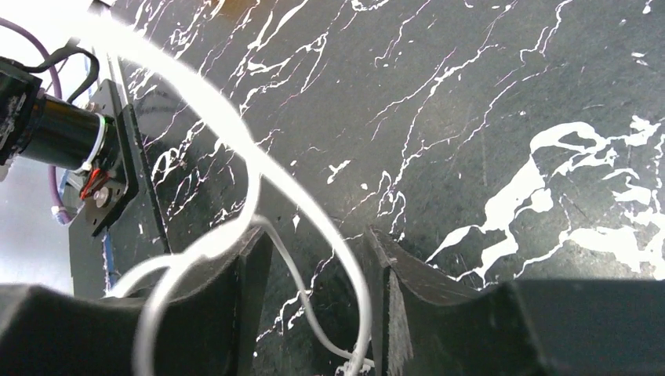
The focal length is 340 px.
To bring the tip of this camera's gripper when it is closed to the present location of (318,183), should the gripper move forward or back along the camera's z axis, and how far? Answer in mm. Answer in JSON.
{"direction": "forward", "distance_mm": 31}

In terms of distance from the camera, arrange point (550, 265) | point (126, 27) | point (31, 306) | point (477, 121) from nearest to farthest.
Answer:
1. point (31, 306)
2. point (550, 265)
3. point (477, 121)
4. point (126, 27)

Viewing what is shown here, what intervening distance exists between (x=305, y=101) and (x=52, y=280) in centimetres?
32.9

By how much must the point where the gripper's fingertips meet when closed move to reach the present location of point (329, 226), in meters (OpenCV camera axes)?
(0.006, 0.000, 0.019)

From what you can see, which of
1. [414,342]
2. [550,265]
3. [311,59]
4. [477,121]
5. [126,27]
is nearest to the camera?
[414,342]

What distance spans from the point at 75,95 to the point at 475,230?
17.53 inches

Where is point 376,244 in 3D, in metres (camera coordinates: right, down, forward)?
(0.015, 0.017, 0.113)

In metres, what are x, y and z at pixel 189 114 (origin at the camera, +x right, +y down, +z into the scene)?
(-0.117, -0.063, 0.277)

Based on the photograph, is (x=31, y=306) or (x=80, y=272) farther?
(x=80, y=272)

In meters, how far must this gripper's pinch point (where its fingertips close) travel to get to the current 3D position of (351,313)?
0.040

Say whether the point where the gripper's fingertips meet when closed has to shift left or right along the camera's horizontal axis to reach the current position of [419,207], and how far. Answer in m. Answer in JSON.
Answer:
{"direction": "right", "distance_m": 0.045}

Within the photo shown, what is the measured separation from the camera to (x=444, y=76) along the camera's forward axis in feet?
0.514

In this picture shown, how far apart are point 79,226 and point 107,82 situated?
0.173 metres

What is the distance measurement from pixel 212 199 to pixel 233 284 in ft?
0.481

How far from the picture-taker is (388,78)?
0.174 m

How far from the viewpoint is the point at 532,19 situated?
14.1 cm

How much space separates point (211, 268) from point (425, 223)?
8.8 centimetres

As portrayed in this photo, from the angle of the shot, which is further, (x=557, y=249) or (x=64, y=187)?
(x=64, y=187)

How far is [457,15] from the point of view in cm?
16.2

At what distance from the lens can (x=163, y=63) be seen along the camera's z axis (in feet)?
1.091

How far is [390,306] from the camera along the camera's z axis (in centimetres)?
8.7

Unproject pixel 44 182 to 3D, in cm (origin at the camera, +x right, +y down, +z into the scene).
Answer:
(-36.7, -1.1, 42.7)

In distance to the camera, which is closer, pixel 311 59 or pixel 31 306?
pixel 31 306

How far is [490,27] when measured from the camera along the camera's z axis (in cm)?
15.0

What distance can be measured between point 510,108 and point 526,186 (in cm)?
3.3

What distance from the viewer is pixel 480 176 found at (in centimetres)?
13.5

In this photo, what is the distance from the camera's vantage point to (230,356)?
0.089 m
